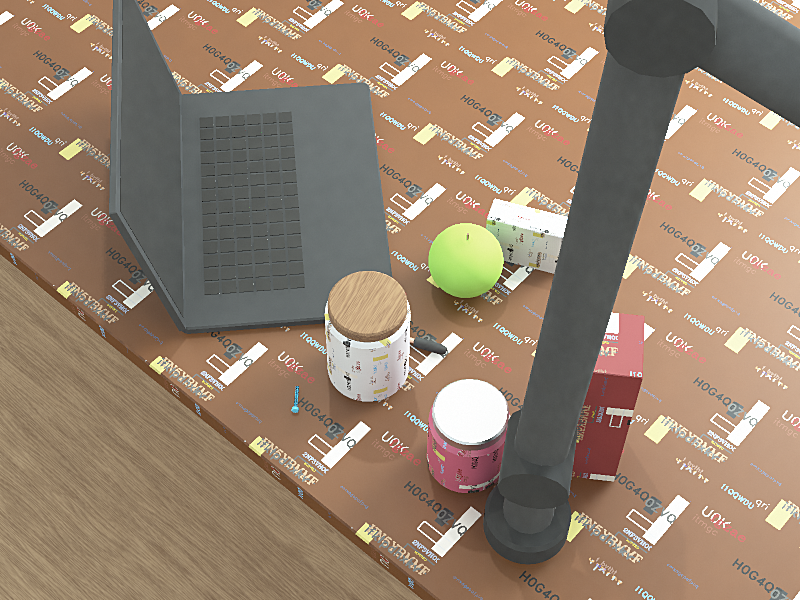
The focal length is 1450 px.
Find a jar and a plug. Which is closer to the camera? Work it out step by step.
Jar: at (467, 435), depth ≈ 140.4 cm
Plug: at (428, 345), depth ≈ 157.2 cm
Comparison: 140.4 < 157.2
Answer: jar
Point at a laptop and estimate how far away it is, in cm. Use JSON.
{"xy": [240, 190], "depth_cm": 169.0}
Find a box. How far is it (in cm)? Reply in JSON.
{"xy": [527, 234], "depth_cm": 160.0}
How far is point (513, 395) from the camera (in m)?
1.549
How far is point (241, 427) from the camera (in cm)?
152.3
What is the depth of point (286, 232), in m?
1.657
